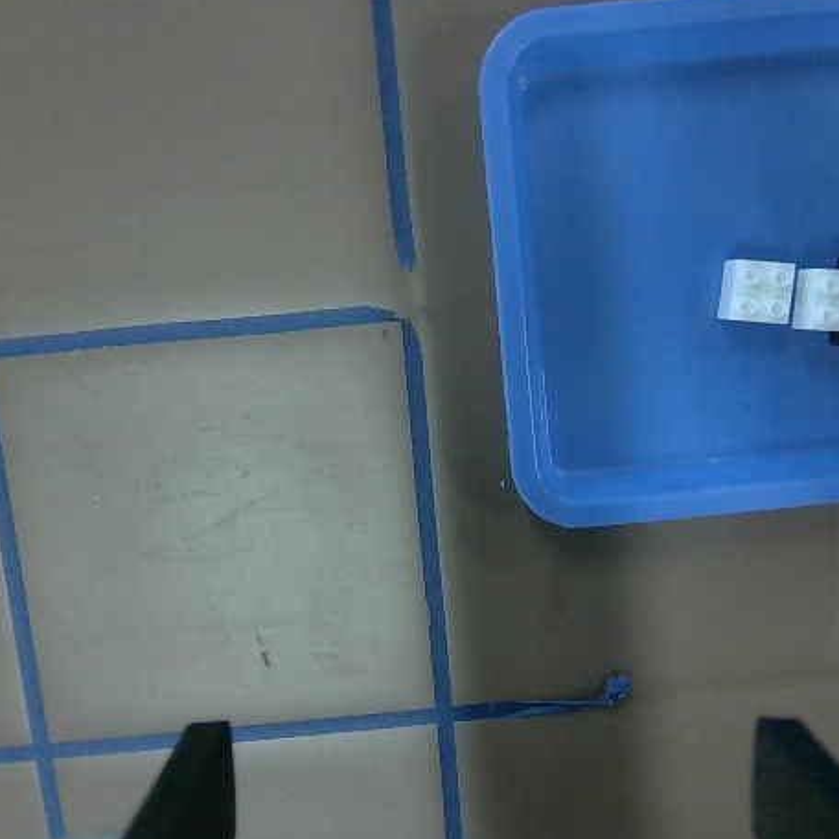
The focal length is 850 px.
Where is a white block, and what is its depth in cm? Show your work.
Position in the image: (755, 286)
Opposite edges: (721, 288), (789, 294)
Size in pixels = √((789 - 721)² + (294 - 288)²) = 68 px
True size ≈ 3.6 cm
Distance = focal length × true size / size in pixels = 850 × 3.6 / 68 = 45.0 cm
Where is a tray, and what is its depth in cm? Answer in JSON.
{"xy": [670, 135], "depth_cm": 46.3}
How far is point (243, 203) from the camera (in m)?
0.466
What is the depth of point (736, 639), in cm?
50.7
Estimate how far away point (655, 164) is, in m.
0.465
